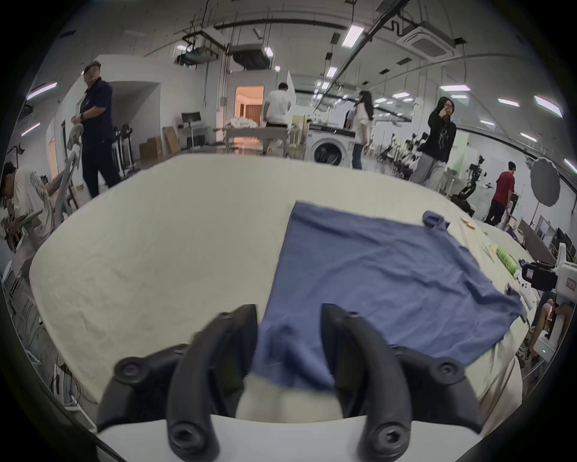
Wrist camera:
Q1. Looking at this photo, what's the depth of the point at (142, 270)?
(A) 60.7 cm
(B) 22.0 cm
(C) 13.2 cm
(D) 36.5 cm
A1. (B)

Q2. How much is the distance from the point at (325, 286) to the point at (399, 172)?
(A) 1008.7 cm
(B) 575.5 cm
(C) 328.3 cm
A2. (B)

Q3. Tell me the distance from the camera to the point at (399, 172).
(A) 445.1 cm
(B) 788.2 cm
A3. (A)

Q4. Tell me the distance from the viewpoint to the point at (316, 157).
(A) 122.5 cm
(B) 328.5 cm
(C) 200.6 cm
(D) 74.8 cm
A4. (C)

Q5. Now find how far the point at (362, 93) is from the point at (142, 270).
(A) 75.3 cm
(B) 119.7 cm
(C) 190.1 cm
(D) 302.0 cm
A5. (D)

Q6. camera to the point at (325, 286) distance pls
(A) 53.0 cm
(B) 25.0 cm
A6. (B)

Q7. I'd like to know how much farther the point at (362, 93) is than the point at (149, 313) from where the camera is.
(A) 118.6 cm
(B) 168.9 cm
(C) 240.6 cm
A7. (B)

